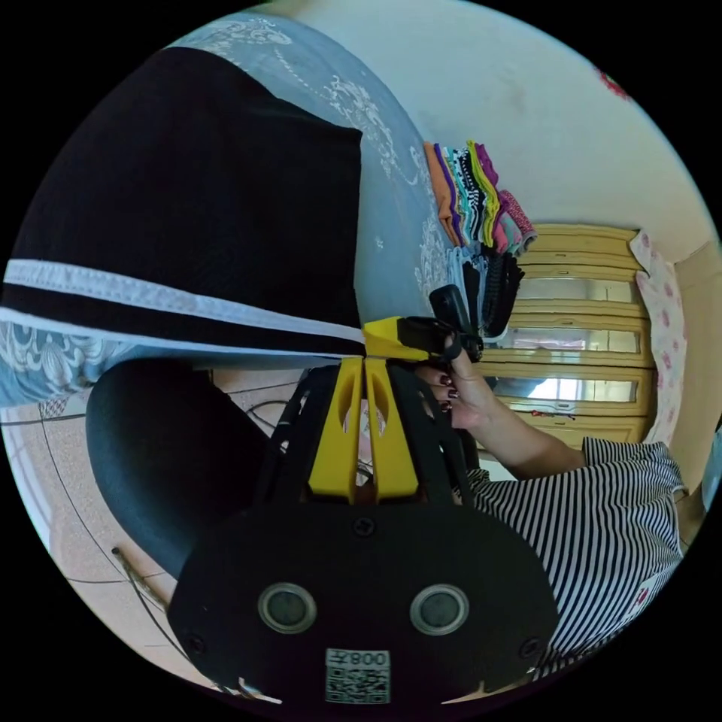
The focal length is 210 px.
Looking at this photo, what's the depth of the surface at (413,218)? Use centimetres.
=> 67.9 cm
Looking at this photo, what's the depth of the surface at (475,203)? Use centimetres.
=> 89.6 cm
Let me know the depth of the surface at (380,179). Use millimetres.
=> 487 mm
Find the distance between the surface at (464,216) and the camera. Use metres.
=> 0.991 m
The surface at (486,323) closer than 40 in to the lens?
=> No
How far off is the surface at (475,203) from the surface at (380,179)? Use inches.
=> 32.1 in
